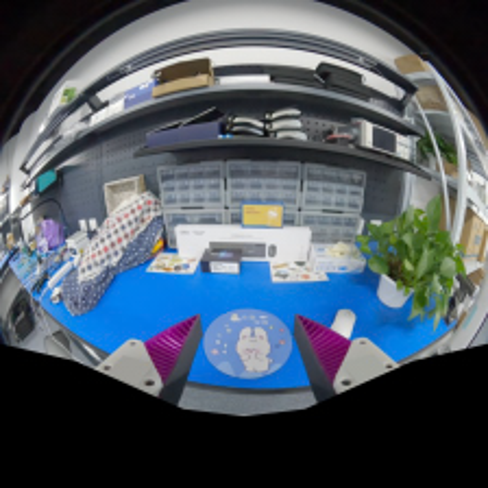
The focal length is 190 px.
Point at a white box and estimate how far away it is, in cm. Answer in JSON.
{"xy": [192, 240], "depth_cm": 74.2}
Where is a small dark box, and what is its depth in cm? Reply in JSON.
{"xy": [212, 260], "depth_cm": 66.8}
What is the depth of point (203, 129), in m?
0.545
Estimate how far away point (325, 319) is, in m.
0.465
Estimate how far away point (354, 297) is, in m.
0.532
